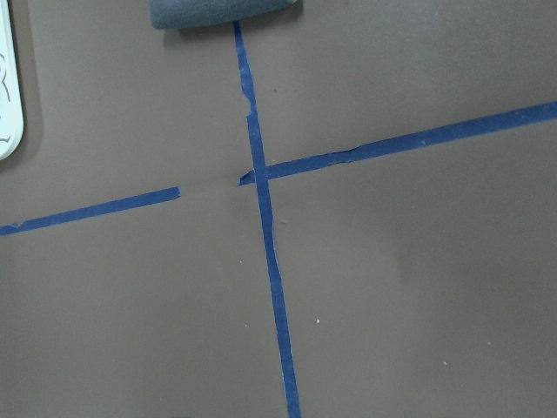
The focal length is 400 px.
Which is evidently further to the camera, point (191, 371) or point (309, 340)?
point (191, 371)

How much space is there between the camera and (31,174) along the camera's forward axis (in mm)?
386

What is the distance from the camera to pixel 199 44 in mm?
316

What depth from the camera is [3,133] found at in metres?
0.389

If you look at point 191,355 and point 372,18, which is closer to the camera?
point 372,18

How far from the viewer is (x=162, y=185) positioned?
0.329 meters

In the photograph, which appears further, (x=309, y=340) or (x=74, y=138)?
(x=74, y=138)

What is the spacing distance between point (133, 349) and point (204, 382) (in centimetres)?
7.1

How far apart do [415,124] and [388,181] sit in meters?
0.040

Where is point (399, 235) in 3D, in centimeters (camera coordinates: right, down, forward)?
(7.7, 1.8, 25.9)

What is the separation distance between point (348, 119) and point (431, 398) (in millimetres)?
187

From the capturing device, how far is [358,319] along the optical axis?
0.269 m

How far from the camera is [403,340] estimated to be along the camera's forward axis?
258mm

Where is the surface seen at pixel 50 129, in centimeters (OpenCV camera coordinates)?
(-21.4, -7.3, 37.6)

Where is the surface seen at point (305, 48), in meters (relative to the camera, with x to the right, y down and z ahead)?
(0.018, -0.112, 0.284)

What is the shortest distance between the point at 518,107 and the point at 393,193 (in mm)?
86

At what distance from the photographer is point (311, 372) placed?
28.1 cm

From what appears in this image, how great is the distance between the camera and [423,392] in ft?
0.833

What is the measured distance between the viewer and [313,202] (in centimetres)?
28.1

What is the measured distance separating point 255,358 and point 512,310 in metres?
0.174

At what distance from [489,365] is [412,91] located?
17.4 cm

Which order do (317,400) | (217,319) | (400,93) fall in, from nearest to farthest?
(400,93) → (317,400) → (217,319)

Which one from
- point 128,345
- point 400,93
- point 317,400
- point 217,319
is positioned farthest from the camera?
point 128,345
